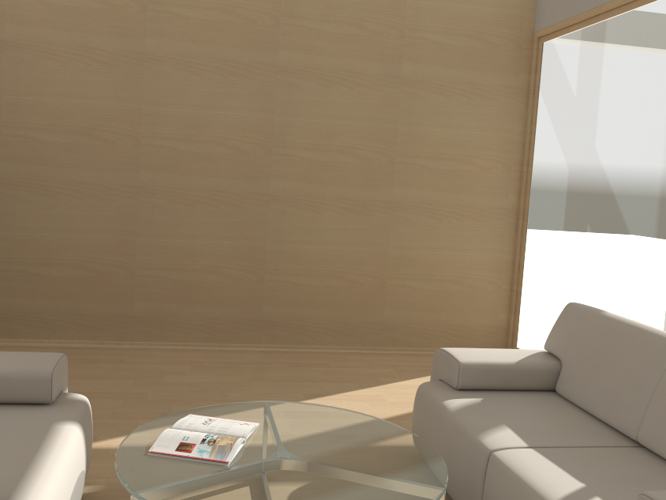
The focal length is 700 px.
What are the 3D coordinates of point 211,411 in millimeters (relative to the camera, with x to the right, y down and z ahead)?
(-517, 686, 2984)

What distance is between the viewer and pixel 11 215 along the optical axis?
5114 mm

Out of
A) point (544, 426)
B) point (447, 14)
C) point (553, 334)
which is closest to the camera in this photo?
point (544, 426)

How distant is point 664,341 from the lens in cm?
287

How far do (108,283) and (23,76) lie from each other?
5.41ft

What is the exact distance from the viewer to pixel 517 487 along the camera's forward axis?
2.42m

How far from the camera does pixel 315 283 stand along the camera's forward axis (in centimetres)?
563

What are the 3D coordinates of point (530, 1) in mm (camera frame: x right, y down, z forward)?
(1615, -2033, 5728)

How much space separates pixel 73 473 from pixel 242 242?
3.20 m

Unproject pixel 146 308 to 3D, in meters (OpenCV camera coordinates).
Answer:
(-1.44, 0.45, 5.39)

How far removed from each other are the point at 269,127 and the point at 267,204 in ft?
1.98

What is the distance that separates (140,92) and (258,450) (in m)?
3.45

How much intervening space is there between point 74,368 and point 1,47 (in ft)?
7.79

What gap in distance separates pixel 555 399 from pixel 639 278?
4.69ft

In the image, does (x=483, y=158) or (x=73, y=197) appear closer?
(x=73, y=197)

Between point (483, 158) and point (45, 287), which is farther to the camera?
point (483, 158)

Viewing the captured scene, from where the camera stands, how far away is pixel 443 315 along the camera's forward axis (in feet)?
19.3

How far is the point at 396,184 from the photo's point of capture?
18.6 ft

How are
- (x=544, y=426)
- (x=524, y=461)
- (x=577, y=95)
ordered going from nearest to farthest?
(x=524, y=461) → (x=544, y=426) → (x=577, y=95)

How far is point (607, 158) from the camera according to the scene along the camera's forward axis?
15.6ft

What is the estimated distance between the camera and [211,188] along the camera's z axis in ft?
17.7

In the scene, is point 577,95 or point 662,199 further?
point 577,95

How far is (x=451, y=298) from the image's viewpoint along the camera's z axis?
19.3 feet
